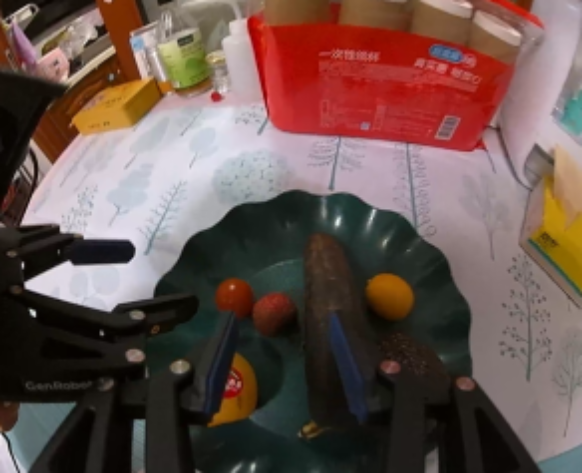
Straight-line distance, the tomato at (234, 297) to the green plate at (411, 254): 139 millimetres.
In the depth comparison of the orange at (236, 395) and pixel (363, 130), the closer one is the orange at (236, 395).
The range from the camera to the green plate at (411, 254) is 191 millimetres.
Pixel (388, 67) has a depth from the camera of 196 millimetres.
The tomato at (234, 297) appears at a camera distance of 181 millimetres.
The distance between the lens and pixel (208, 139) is 316 millimetres.
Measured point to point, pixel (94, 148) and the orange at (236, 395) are 466 millimetres apart.
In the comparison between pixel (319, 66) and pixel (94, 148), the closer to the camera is pixel (319, 66).
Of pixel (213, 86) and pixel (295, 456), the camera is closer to pixel (295, 456).
